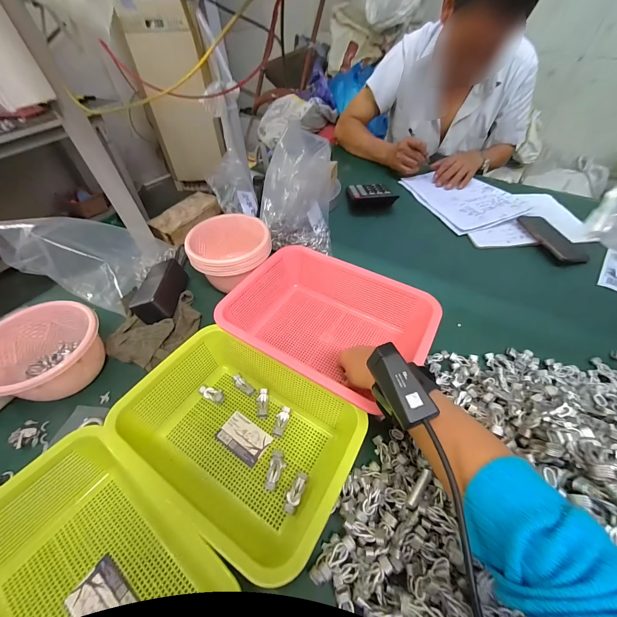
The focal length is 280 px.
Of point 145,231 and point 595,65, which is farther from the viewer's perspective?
point 595,65

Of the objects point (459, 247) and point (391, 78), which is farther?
point (391, 78)

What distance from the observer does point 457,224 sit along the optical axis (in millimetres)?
673

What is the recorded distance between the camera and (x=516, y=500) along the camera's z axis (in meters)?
0.176

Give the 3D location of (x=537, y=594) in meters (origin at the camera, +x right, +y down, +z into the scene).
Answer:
(0.125, 0.156, 0.151)

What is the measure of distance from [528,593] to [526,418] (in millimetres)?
199

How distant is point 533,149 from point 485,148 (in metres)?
0.470

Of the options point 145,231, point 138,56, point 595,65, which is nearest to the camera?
point 145,231

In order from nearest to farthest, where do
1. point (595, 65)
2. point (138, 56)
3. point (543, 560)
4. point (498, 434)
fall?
point (543, 560) → point (498, 434) → point (595, 65) → point (138, 56)

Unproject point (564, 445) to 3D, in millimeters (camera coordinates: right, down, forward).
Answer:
(243, 130, 262)

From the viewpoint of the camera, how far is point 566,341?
0.475m

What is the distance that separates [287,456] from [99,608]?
0.220m

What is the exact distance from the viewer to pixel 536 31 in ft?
4.030

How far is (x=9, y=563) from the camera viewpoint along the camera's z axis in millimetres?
285

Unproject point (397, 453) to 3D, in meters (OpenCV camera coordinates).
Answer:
(0.112, 0.184, 0.348)

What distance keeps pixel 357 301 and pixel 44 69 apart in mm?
568

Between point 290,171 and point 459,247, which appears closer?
point 290,171

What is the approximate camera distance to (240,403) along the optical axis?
404 millimetres

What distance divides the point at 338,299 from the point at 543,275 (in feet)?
1.425

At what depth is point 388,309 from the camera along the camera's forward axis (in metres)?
0.486

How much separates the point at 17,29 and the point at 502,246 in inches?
34.47

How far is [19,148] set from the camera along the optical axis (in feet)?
3.782

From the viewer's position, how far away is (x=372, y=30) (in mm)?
1334
